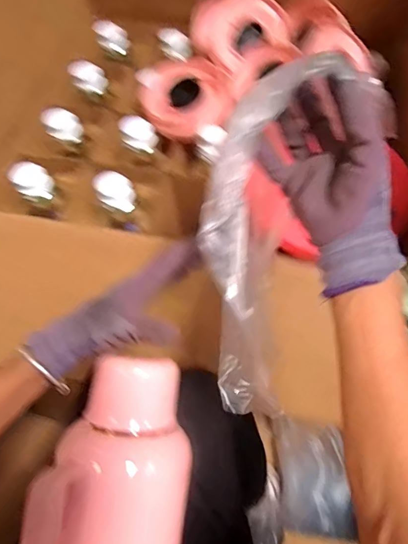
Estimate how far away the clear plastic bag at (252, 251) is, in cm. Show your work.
Opposite edges: (320, 53), (232, 413)
Real span ~ 32.5 cm
Apparent span = sqrt((320 - 232)**2 + (413 - 53)**2) = 371 px
Focal length ~ 390 px
Distance from the camera = focal length * real span / apparent span = 390 * 32.5 / 371 = 34.2 cm
